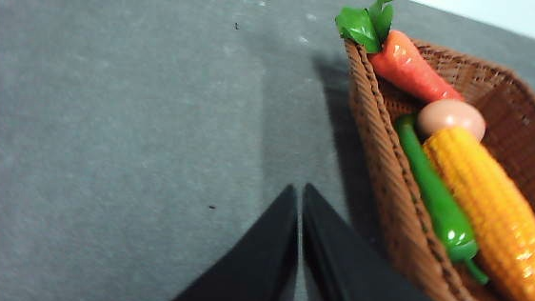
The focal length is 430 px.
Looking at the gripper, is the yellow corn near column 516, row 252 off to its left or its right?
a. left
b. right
b
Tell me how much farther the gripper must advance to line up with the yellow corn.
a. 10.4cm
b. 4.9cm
a
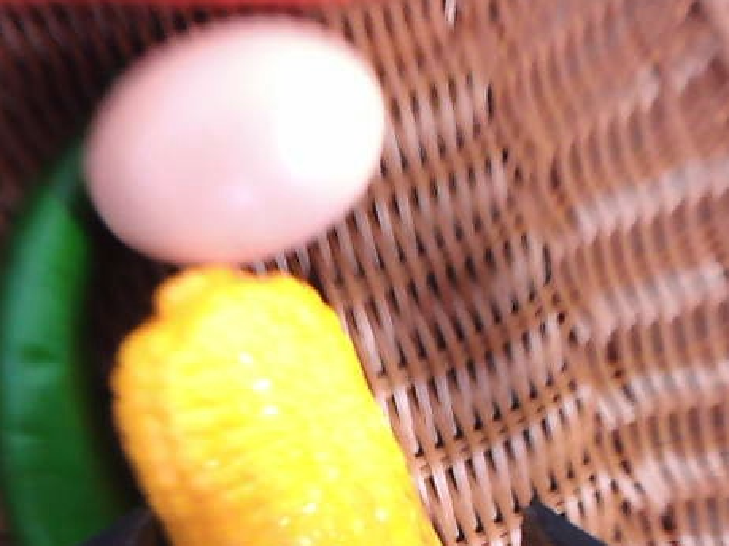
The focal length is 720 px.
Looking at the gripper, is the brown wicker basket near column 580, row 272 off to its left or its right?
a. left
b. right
b
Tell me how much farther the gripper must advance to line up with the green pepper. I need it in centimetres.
1.7cm.
